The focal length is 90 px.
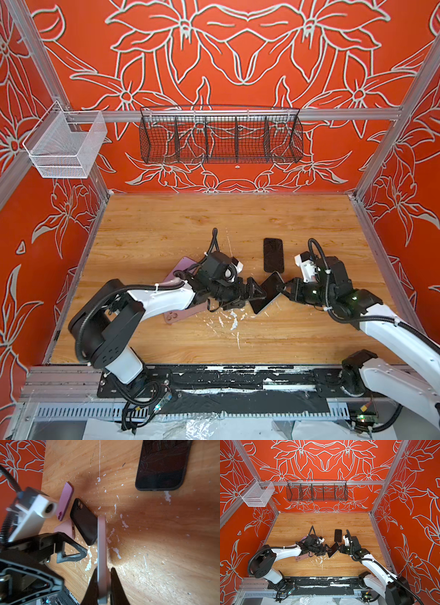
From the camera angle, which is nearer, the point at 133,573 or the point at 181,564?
the point at 181,564

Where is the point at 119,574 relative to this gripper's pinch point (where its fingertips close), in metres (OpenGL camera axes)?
(0.027, -0.056, -0.106)

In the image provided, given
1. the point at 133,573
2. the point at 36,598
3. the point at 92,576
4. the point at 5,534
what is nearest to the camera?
the point at 92,576

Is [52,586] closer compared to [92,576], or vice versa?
[92,576]

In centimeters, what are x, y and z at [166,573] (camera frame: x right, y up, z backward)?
(8.7, -7.4, -15.3)

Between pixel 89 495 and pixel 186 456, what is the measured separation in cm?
22.6

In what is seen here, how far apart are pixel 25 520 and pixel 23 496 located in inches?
1.40

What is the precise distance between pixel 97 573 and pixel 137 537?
0.395ft

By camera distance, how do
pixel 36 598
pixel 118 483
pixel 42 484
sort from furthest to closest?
pixel 42 484
pixel 118 483
pixel 36 598

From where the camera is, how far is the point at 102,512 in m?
0.243

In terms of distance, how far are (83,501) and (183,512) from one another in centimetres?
25.2

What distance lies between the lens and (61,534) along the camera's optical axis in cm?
21.1

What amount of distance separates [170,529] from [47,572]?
0.595 ft

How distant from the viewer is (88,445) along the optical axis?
0.972ft

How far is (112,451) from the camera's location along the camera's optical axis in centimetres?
23.3

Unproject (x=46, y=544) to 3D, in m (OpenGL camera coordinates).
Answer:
(-0.128, -0.042, -0.180)

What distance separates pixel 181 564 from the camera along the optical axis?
0.466ft

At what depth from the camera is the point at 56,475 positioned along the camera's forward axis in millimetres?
451

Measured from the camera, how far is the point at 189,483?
0.140 metres

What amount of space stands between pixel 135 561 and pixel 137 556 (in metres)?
0.010

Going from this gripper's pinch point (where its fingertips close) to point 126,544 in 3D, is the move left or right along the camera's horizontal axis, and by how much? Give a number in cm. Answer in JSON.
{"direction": "right", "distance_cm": 4.1}

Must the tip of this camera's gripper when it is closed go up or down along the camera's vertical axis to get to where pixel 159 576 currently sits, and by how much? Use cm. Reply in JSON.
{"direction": "down", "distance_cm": 3.4}

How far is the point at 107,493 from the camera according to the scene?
0.235 meters

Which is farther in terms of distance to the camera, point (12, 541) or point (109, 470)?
point (109, 470)

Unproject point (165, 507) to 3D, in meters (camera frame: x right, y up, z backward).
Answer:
(0.091, 0.024, -0.157)

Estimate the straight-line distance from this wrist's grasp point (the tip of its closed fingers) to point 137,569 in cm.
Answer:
10.8

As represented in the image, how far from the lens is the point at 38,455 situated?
1.974 ft
